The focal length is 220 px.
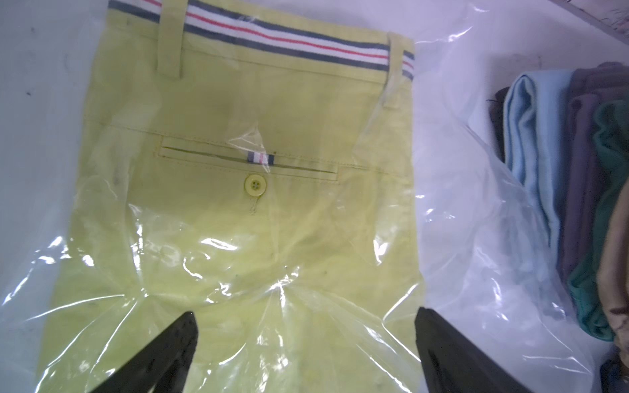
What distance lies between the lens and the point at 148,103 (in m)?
0.15

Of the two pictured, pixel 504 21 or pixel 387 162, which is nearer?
pixel 387 162

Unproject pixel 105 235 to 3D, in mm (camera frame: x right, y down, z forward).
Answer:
(-142, 25, 149)

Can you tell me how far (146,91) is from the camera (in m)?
0.15

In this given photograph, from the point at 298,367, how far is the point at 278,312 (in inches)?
1.68

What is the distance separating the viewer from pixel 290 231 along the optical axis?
170 millimetres

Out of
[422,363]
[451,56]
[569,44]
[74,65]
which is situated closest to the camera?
[422,363]

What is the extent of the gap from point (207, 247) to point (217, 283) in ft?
0.08

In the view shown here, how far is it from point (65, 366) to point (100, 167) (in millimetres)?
128

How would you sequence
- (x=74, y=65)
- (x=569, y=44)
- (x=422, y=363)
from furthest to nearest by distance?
(x=569, y=44), (x=74, y=65), (x=422, y=363)

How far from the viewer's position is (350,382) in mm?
181

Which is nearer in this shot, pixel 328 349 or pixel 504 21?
pixel 328 349

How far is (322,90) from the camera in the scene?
0.17 meters

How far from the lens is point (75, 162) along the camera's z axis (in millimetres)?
149

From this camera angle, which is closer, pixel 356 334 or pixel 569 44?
pixel 356 334

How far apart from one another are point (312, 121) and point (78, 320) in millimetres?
205

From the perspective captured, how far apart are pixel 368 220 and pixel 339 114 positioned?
0.08 m

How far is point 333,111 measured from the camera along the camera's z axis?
0.18 meters

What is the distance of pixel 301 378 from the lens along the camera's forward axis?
173 mm

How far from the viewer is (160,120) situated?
0.15 m

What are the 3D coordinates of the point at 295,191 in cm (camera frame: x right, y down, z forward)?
(-1.4, -0.4, 17.1)

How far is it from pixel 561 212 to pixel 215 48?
1.233ft

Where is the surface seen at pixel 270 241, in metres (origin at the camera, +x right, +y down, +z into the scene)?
(-0.033, 0.032, 0.168)
